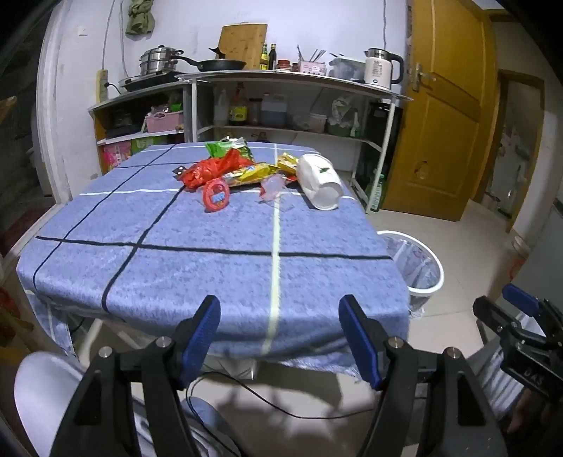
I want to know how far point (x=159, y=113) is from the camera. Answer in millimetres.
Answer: 860 mm.
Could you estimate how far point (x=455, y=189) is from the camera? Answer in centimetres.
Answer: 114.2 cm.
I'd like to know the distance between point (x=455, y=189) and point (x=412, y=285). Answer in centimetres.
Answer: 116.9 cm.
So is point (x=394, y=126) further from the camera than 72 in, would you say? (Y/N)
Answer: N.
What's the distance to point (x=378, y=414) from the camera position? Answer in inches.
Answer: 1.6 in.
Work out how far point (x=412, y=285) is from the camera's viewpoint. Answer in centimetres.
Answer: 54.9 cm.
